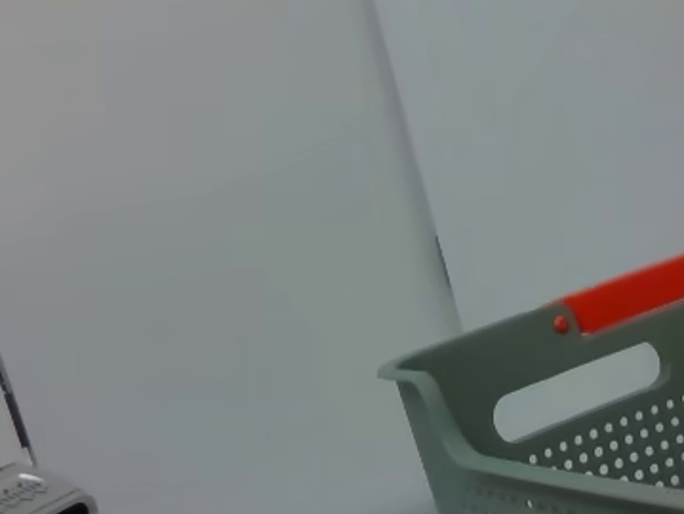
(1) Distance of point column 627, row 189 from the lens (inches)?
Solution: ~30.2 in
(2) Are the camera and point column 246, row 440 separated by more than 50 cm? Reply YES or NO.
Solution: YES
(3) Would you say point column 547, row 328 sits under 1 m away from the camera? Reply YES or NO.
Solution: YES
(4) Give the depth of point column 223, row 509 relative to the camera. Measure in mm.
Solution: ~930 mm
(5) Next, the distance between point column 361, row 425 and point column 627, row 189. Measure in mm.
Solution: ~325 mm
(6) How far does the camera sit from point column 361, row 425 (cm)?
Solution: ~96.8 cm
